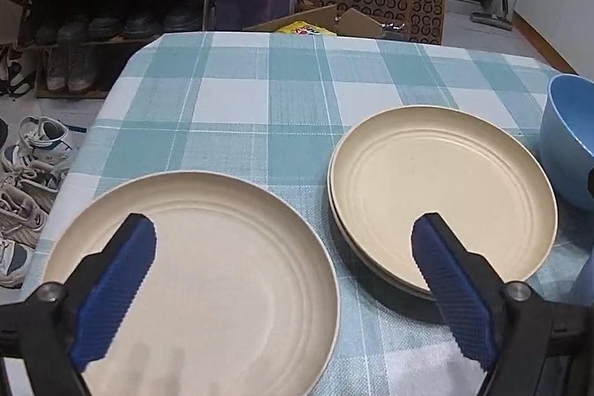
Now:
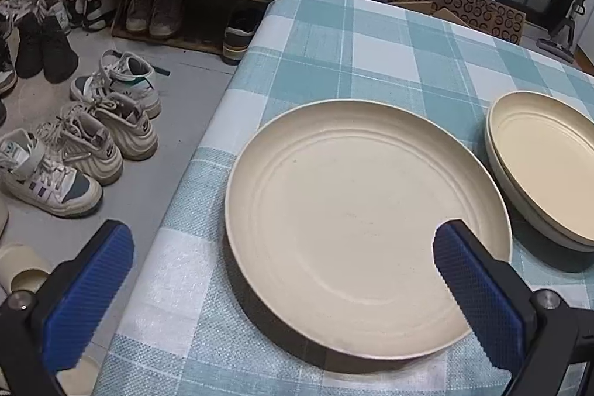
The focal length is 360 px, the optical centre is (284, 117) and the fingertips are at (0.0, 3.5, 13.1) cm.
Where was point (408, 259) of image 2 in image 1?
[238, 335]
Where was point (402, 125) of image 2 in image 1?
[224, 189]
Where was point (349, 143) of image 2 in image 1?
[169, 217]
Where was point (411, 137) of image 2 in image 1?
[236, 201]
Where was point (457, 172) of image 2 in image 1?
[287, 233]
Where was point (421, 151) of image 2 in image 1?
[248, 214]
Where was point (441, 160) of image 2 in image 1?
[269, 222]
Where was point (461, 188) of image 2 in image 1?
[292, 250]
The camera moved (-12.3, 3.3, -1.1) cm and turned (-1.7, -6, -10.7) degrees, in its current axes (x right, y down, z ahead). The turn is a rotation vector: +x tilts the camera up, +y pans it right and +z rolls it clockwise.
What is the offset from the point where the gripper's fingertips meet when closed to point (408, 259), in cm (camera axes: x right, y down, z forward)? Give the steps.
In image 1: (238, 335)
Lens distortion: too large to triangulate
Estimated depth ~ 20.9 cm
Right of the camera ~ 8.0 cm
Down from the camera ~ 9.1 cm
Offset = (right, down, depth) - fingertips = (8.0, 9.1, 20.9) - (0.0, 3.5, 13.1) = (8.0, 5.6, 7.8) cm
Between the fingers? no
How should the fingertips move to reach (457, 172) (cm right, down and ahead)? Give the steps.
In image 1: (287, 233)
Lens distortion: too large to triangulate
Estimated depth ~ 25.7 cm
Right of the camera ~ 13.6 cm
Down from the camera ~ 4.3 cm
Offset = (right, down, depth) - fingertips = (13.6, 4.3, 25.7) - (0.0, 3.5, 13.1) = (13.6, 0.8, 12.6) cm
Between the fingers? no
